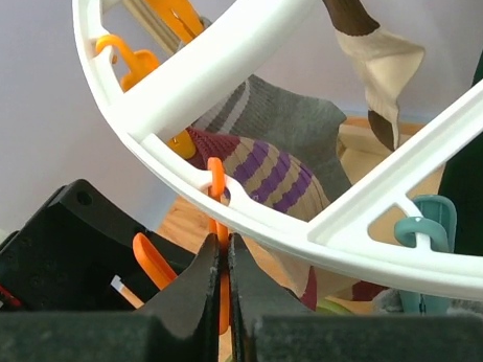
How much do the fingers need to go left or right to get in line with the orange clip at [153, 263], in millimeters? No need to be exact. left: 26
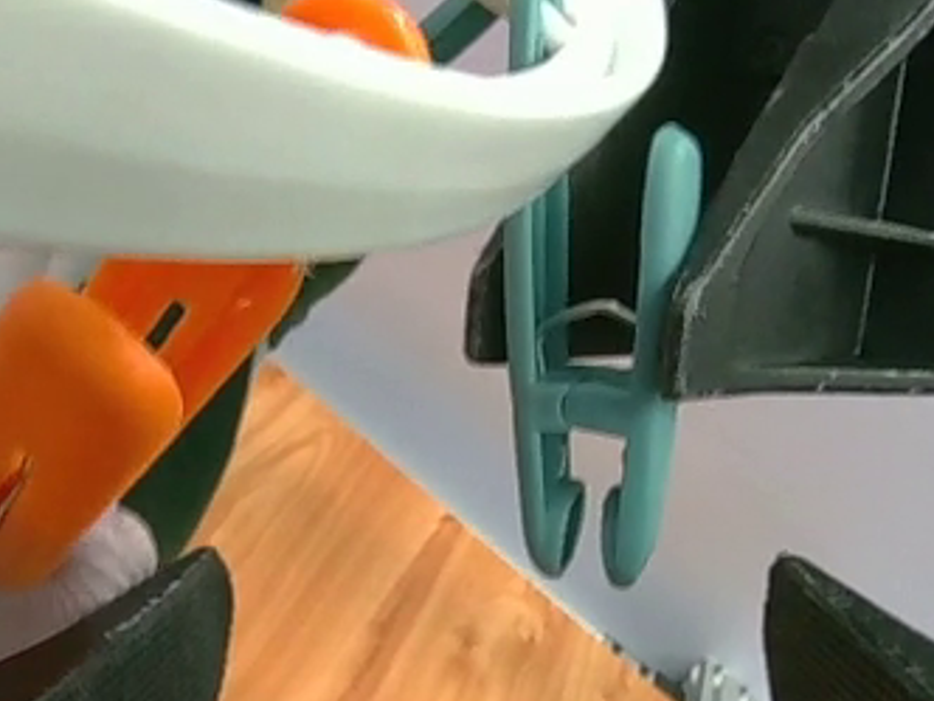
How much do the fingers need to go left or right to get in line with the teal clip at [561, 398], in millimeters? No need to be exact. right: 8
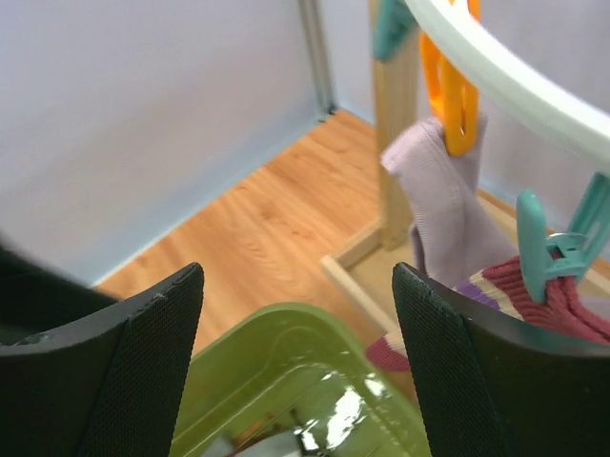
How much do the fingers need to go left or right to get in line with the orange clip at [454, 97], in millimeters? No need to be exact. right: 64
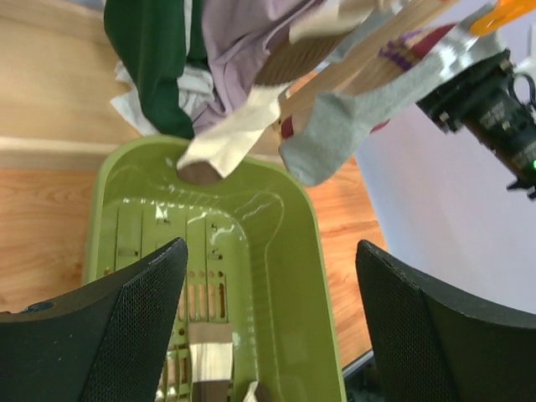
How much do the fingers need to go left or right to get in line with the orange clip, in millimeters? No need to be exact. right: 175
